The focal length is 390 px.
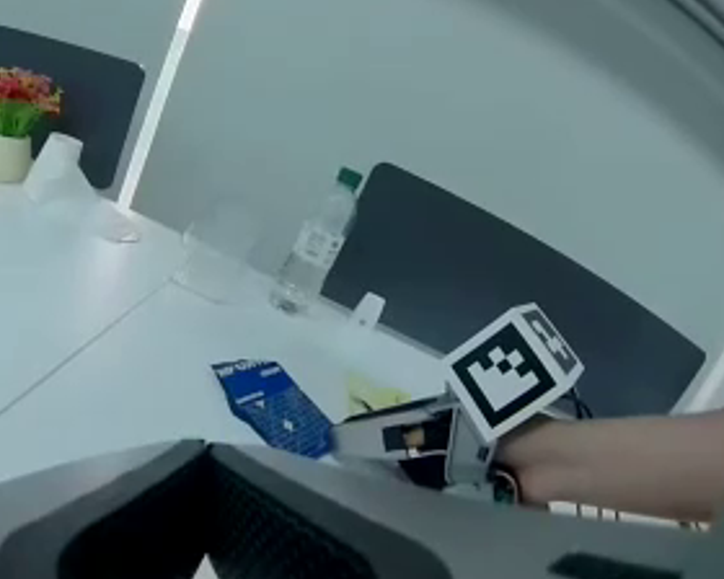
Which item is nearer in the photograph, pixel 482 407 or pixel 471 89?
pixel 482 407

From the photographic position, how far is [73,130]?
509mm

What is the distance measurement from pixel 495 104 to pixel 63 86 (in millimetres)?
890

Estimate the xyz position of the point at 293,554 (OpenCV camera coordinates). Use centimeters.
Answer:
(-1.0, 5.2, 7.0)

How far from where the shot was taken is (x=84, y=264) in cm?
37.3

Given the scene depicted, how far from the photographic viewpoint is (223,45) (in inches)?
30.31

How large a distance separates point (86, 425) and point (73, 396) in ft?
0.092

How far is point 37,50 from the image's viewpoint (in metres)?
0.451

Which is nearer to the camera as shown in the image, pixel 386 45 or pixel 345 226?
pixel 345 226

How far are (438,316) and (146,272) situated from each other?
463 mm

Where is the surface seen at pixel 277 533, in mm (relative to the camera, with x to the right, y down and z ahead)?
(-14, 50, 74)

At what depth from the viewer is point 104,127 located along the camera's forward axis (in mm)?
520

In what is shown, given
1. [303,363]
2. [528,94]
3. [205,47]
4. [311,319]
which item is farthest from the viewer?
[528,94]

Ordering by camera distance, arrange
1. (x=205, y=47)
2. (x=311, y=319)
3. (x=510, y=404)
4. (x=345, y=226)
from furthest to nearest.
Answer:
1. (x=205, y=47)
2. (x=311, y=319)
3. (x=345, y=226)
4. (x=510, y=404)

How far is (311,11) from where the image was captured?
2.520 ft

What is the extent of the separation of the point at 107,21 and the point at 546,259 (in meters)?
1.105

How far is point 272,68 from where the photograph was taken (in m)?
0.799

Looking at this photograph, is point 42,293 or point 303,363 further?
point 303,363

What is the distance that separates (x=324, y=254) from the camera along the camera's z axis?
0.534 meters

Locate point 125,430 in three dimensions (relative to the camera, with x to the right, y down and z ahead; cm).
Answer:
(-15.7, 10.5, 23.3)

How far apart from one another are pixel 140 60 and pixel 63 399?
90.2 centimetres

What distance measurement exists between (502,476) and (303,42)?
87.1cm

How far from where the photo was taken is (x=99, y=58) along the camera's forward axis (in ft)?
1.575
